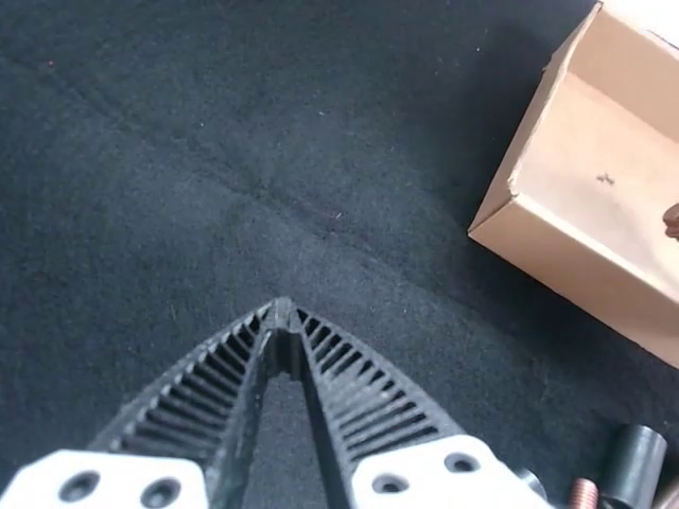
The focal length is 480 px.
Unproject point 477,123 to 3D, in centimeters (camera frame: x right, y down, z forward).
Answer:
(8.0, -7.5, 27.8)

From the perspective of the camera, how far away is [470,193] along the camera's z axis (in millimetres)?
250

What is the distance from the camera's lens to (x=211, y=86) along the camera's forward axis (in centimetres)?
24.2

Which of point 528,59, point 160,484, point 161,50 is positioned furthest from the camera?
point 528,59

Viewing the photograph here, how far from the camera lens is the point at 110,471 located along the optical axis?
0.238ft

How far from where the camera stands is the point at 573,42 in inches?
10.87

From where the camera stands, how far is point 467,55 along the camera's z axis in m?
0.307

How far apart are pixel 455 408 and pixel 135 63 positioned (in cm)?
21.9

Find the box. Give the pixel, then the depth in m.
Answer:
(594, 212), 0.267 m

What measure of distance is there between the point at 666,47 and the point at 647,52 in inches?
0.41

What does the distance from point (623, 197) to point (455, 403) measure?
17.2 cm

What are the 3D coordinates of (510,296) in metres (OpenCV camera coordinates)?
(0.080, 0.020, 0.225)

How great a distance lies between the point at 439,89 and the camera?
0.285 meters

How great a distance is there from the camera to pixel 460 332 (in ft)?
0.687

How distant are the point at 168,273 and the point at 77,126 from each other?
8.2cm

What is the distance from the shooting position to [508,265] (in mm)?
233

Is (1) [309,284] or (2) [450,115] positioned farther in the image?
(2) [450,115]

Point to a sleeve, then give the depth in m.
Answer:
[633, 477], 0.184 m

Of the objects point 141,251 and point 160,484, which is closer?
point 160,484
